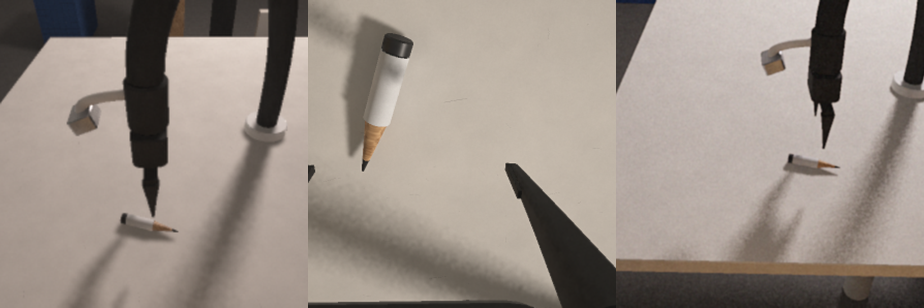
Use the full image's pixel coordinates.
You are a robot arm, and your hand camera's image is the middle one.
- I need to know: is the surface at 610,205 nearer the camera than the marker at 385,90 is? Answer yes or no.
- No
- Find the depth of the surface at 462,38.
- 17.4 cm
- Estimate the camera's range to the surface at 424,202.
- 23.5 cm
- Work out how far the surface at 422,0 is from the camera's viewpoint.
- 16.0 cm
